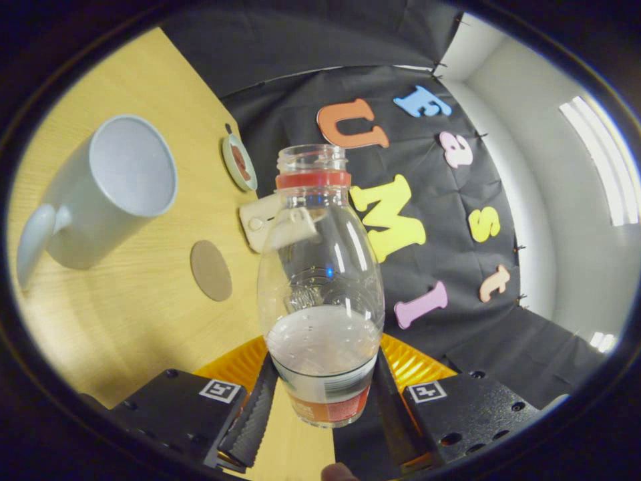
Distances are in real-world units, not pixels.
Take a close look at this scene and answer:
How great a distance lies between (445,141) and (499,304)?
3.936 ft

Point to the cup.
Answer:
(105,190)

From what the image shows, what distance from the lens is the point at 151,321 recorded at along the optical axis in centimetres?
14.6

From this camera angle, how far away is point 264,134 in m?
0.81

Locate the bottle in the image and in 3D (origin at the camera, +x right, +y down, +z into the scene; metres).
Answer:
(320,287), at (0.000, 0.021, 0.084)

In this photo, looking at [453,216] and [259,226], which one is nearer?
[259,226]

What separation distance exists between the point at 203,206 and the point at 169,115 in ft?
0.81

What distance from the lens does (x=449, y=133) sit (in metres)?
0.98

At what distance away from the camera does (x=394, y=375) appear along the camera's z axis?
8.2cm

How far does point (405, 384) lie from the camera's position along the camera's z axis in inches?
2.86

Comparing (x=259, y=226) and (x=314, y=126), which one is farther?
(x=314, y=126)

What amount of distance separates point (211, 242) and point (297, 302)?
0.29 m

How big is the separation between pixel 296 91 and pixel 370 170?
1.970 feet

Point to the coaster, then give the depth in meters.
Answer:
(211, 270), 0.293 meters

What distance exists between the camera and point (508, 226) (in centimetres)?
104.5

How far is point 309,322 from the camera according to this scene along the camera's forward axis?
0.277 ft

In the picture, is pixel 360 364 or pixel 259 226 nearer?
pixel 360 364

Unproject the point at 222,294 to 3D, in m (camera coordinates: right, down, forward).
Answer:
(-0.146, 0.090, 0.292)

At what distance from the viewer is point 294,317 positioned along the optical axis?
3.36 inches

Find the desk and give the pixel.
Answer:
[111,314]

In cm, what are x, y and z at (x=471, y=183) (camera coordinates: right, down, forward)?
(85.9, -38.6, 99.6)
